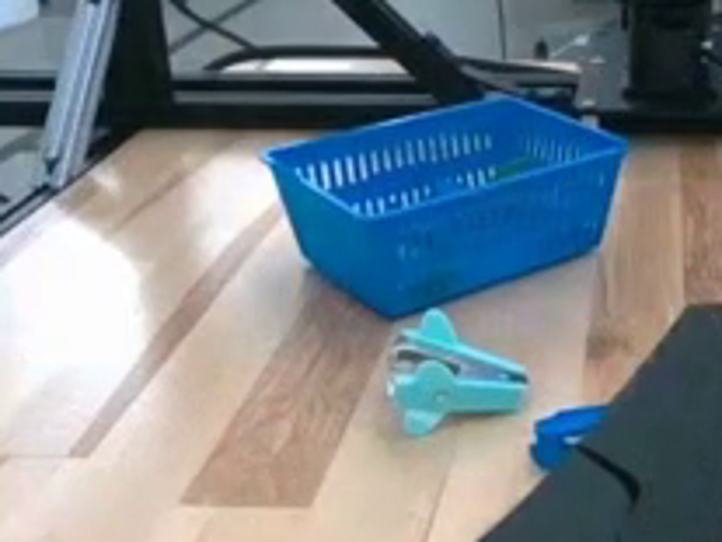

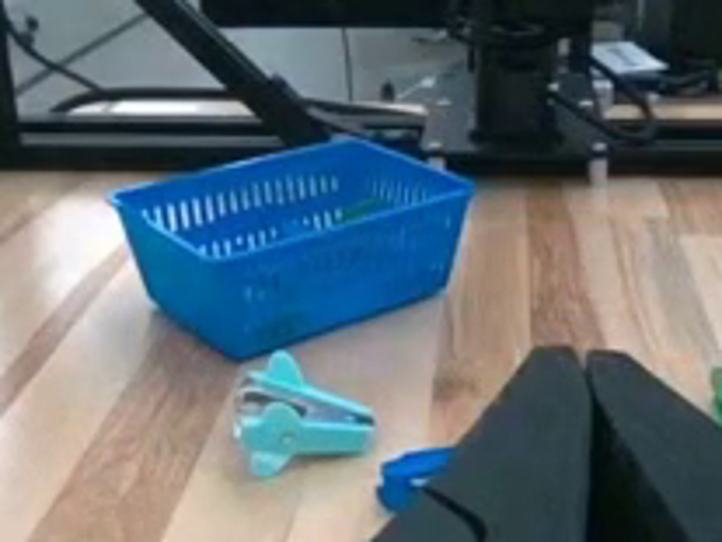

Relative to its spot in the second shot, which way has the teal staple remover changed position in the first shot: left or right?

Right

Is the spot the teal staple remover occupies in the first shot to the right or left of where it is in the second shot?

Right

